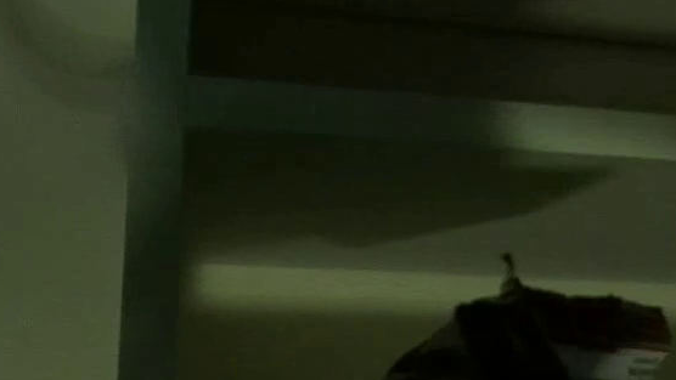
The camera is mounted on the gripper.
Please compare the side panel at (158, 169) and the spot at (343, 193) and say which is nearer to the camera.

The side panel at (158, 169), I think.

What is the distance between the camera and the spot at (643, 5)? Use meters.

It's 0.623 m away.

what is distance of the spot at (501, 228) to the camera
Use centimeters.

38.1 cm from the camera.

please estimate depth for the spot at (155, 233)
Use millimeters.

About 213 mm from the camera.

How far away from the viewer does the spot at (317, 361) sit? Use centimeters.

The spot at (317, 361) sits about 59.0 cm away.

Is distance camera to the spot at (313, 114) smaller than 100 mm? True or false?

false

